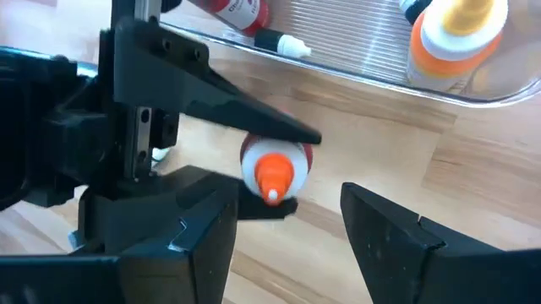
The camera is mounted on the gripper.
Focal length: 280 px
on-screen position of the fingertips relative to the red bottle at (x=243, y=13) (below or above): Below
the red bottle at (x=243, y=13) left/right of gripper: Left
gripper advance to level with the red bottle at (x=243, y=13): 136 mm
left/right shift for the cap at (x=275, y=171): Left: 8 mm
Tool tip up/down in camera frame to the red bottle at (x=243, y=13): Up
